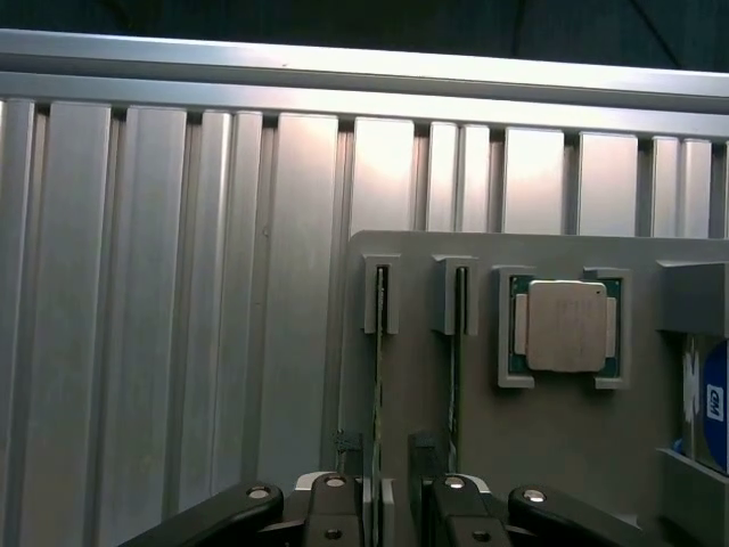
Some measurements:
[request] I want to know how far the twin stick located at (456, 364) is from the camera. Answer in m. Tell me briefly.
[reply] It's about 0.204 m away.
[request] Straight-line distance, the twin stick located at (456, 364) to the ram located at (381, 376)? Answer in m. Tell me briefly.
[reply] It's about 0.039 m.
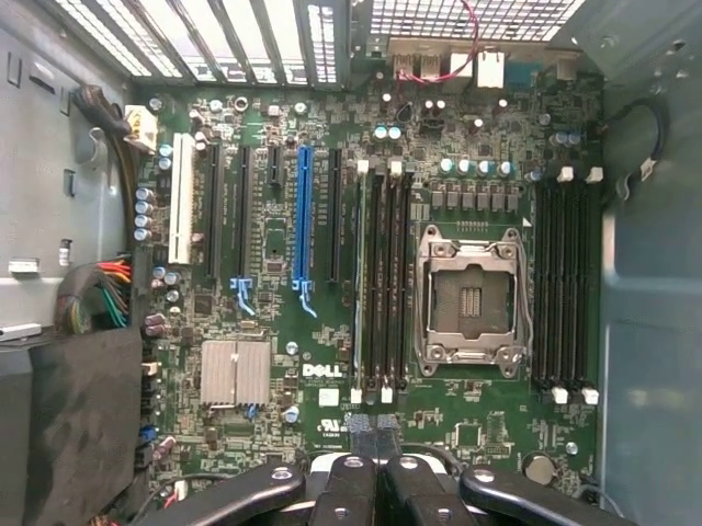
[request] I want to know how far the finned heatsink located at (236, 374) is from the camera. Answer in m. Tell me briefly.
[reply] It's about 0.288 m away.
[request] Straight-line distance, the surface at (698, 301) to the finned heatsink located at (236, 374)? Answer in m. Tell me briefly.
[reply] It's about 0.271 m.
